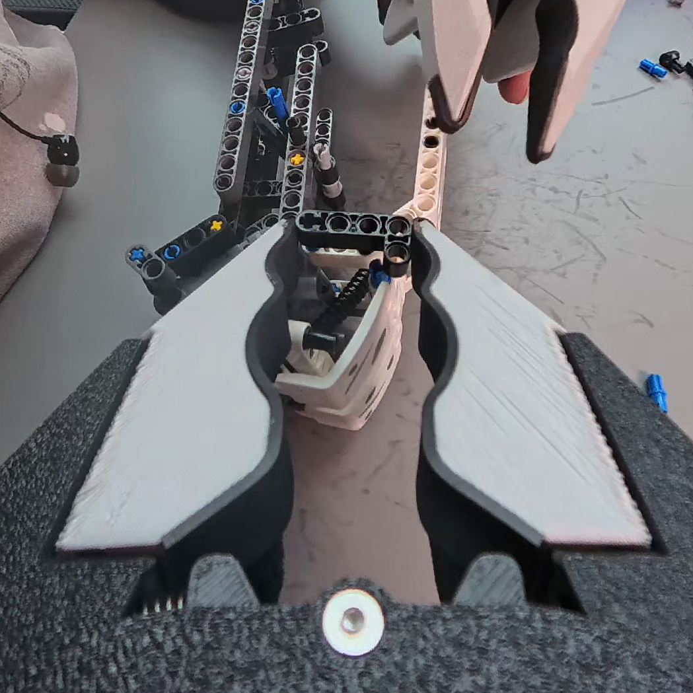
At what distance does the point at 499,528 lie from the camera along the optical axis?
69mm

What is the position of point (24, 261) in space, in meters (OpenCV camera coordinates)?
(-0.130, -0.037, 0.216)

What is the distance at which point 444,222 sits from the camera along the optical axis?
0.236 m

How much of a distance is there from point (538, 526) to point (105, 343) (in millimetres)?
180

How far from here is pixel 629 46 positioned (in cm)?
29.6

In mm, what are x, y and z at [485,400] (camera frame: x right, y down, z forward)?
(21, 7, 83)

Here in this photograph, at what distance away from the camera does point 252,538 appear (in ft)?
0.251

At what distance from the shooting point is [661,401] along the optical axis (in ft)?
0.652

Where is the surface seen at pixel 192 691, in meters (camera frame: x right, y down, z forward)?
(-0.013, 0.030, 0.052)

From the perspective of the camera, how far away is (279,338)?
105mm

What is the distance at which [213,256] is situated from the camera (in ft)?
0.549

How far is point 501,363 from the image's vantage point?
89mm

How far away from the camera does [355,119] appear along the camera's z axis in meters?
0.261
